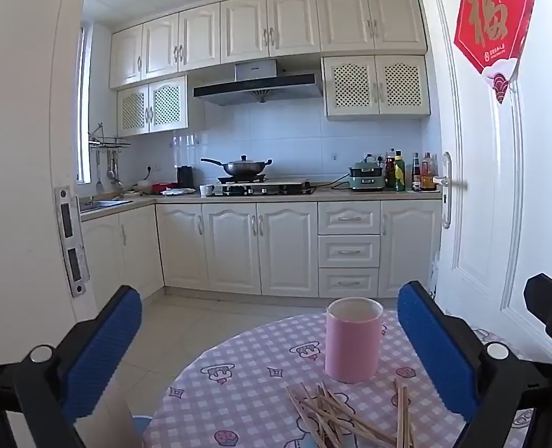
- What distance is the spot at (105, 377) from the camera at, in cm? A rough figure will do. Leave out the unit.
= 8
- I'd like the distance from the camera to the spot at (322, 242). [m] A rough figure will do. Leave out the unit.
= 2.05
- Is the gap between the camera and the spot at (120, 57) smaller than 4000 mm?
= Yes.
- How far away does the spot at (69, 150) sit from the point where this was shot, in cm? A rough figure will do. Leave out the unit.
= 33
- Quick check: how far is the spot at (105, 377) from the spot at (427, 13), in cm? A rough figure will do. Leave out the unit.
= 124
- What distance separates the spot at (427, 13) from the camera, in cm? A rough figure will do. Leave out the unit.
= 85
